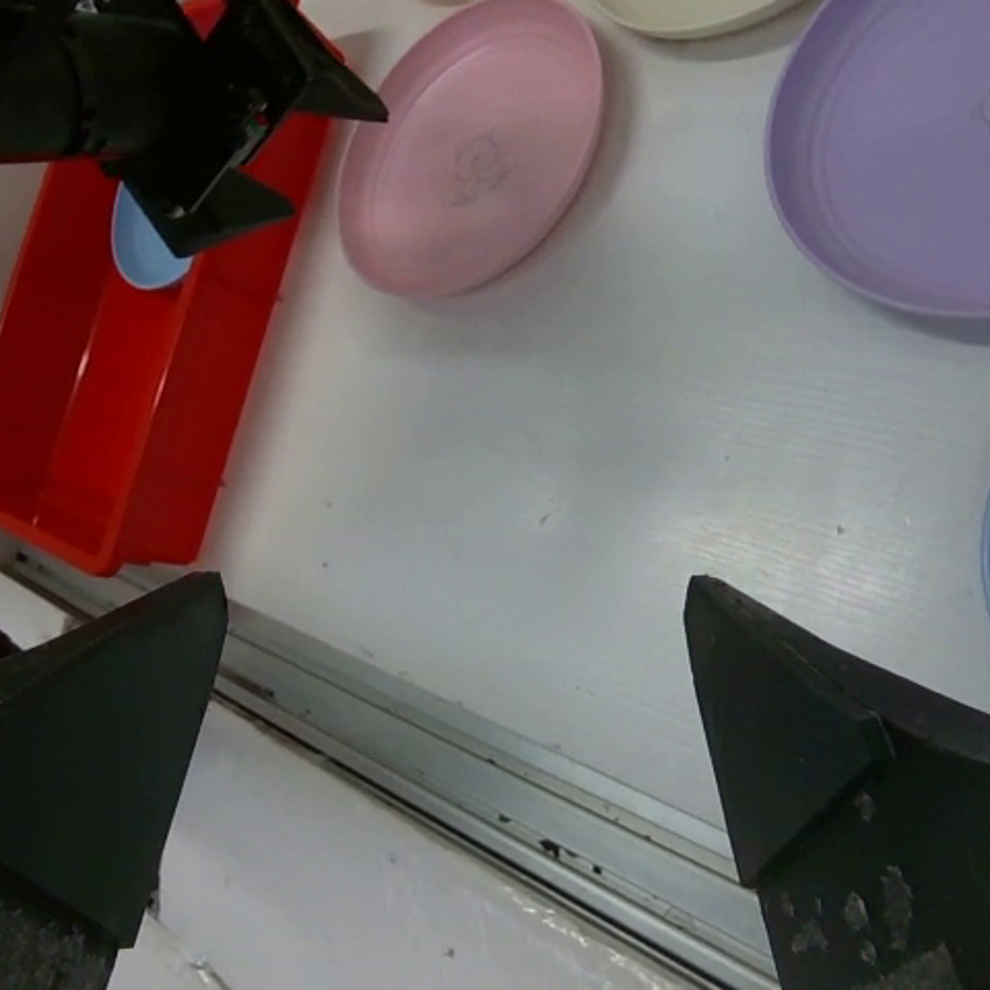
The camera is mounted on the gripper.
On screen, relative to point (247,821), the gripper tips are higher.
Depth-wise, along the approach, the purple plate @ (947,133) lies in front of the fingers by 25.9 centimeters.
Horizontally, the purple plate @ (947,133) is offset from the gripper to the right.
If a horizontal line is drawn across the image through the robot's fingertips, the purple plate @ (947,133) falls above it.
